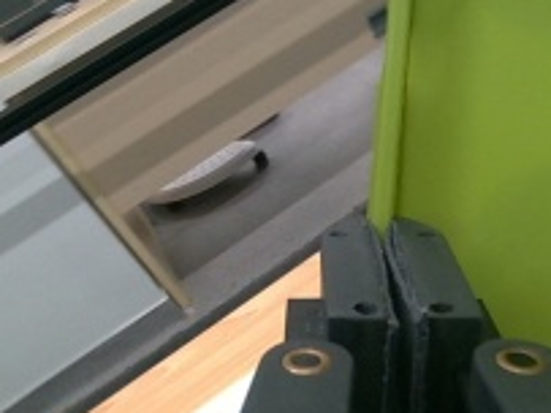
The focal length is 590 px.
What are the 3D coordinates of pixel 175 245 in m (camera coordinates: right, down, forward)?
(-0.307, 0.123, 1.849)

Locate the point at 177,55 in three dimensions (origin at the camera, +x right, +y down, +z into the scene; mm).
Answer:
(-213, -331, 1332)

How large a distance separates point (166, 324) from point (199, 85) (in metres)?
0.616

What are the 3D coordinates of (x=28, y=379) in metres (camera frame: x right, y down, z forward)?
(-0.606, 0.426, 1.473)

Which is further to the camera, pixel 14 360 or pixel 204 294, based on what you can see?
pixel 204 294

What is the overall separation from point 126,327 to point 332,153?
80.4 centimetres

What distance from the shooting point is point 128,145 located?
1378 millimetres

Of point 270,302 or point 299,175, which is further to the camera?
point 299,175

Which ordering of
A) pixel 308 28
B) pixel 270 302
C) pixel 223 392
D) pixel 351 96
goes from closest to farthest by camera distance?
pixel 223 392 < pixel 270 302 < pixel 308 28 < pixel 351 96

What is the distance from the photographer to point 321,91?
2236 millimetres

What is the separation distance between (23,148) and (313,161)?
2.890 ft

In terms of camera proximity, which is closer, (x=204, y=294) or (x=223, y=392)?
(x=223, y=392)

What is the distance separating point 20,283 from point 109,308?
0.714 ft

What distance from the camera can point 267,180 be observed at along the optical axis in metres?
1.903

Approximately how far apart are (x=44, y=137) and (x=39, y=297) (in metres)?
0.377

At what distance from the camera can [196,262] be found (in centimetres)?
171.8

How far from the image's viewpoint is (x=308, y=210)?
1664 millimetres

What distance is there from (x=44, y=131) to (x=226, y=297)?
58.5 centimetres

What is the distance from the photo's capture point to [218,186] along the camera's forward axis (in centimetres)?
202.5

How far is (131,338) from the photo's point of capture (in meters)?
1.524

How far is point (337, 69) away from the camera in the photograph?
150.3 cm

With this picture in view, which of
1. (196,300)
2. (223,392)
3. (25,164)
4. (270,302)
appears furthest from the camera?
(196,300)

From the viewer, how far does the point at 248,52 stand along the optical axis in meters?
1.392
